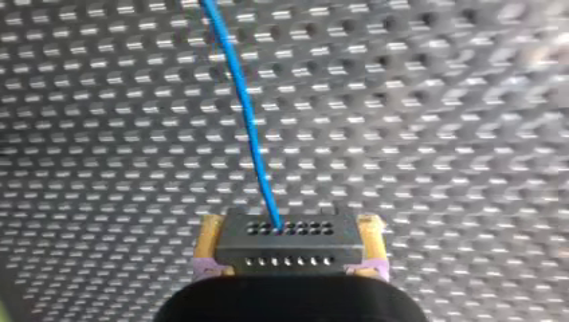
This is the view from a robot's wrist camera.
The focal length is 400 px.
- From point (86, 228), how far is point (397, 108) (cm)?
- 25.9cm
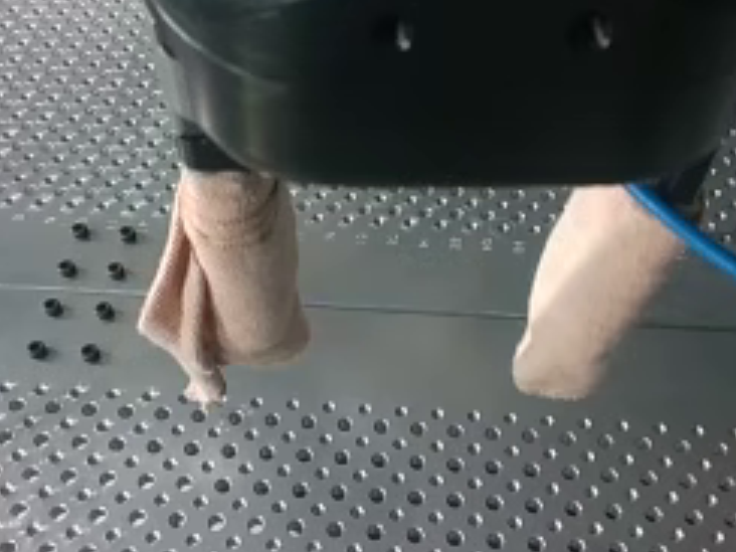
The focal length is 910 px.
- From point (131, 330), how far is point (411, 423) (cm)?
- 17.3cm
